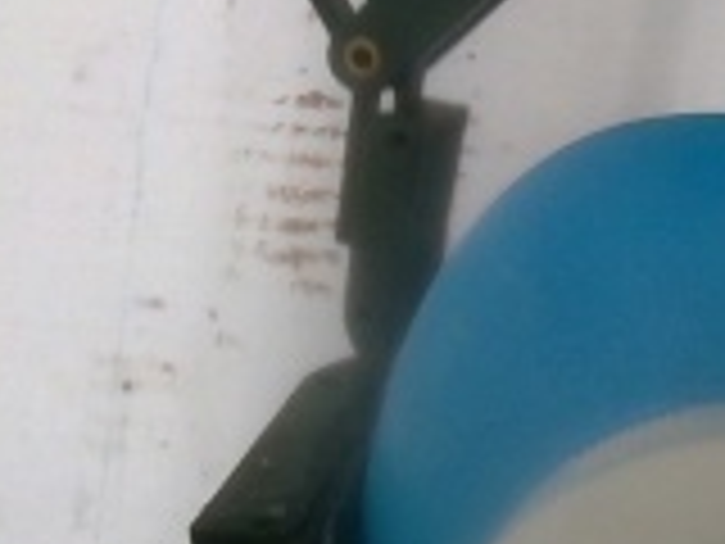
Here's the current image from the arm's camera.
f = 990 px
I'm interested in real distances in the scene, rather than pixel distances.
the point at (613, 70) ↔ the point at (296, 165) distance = 0.118 m
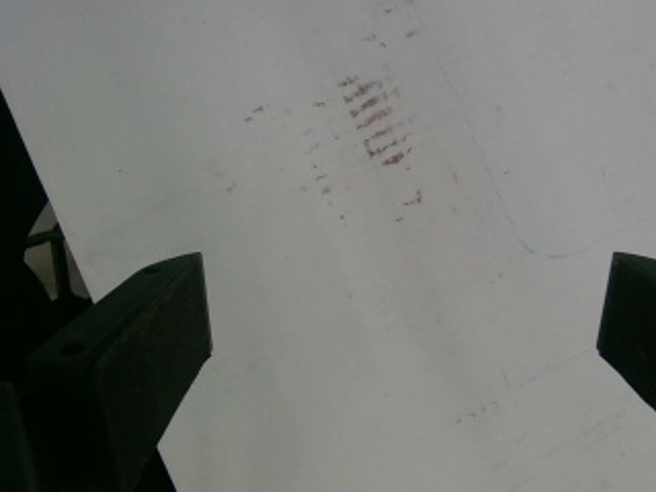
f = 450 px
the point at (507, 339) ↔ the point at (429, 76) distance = 0.203 m
